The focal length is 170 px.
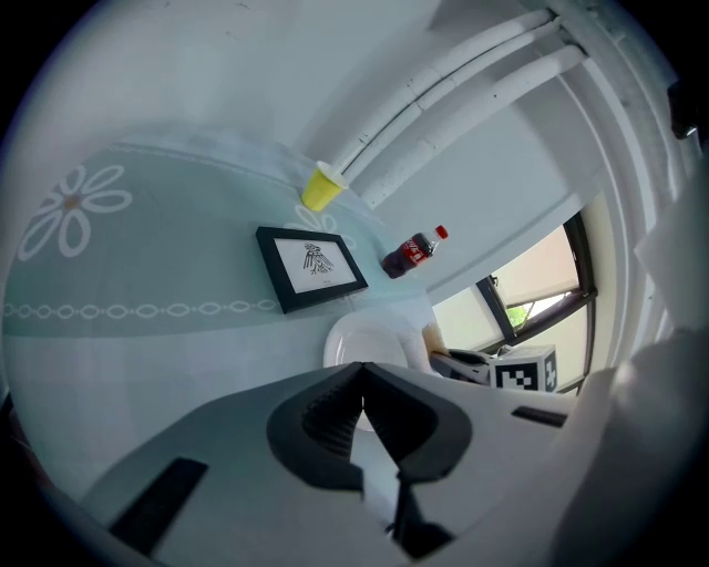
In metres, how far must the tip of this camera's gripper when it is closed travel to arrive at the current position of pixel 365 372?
0.014

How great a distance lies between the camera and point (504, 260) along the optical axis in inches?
26.79

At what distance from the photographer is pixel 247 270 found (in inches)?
6.42

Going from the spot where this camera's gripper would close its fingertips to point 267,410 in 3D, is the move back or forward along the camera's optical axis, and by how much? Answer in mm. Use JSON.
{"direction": "back", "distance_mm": 59}

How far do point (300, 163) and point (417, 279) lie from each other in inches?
19.48

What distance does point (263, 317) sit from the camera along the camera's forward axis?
0.499ft

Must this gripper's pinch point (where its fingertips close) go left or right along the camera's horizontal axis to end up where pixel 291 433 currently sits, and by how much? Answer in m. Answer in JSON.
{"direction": "left", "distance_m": 0.029}

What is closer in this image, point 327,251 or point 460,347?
point 327,251

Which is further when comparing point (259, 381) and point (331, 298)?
point (331, 298)

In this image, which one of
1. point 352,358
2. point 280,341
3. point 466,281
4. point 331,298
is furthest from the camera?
point 466,281

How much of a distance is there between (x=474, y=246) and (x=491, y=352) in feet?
3.849

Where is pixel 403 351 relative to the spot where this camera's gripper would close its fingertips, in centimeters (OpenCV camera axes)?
(7.7, 6.8, 17.0)

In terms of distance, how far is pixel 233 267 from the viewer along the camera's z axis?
0.501 feet

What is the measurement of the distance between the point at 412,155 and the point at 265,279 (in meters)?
0.583

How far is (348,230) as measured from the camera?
1.213 ft

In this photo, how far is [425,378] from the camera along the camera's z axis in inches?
3.03

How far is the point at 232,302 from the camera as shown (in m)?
0.136

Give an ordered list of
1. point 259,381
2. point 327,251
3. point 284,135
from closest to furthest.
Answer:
point 259,381
point 327,251
point 284,135

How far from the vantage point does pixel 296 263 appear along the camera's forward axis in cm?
20.5

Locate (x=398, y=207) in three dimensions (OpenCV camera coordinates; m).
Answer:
(0.198, -0.356, 0.731)

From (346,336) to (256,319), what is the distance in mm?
108

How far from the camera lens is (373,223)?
52.0cm

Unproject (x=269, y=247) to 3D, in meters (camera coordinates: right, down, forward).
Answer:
(-0.102, -0.043, 0.183)

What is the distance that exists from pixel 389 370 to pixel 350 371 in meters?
0.023

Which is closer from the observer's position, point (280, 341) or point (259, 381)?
point (259, 381)

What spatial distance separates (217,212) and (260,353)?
17.8 cm

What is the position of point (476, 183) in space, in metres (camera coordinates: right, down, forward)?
(0.526, -0.438, 0.570)
